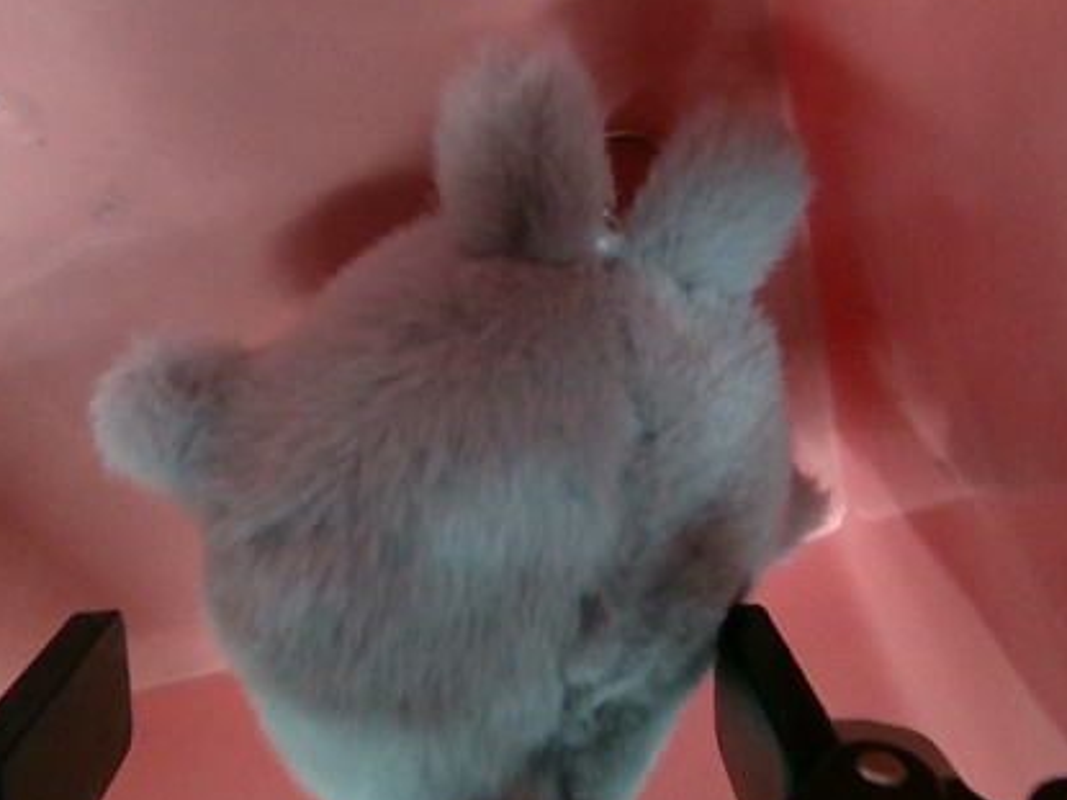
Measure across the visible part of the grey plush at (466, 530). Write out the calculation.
Physical span ≈ 9.0 cm
Edge pixels: (258, 709), (776, 266)
Span in the image = √((776 − 258)² + (709 − 266)²) = 682 px
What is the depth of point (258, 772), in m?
0.22
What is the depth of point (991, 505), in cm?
13.7
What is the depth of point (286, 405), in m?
0.12
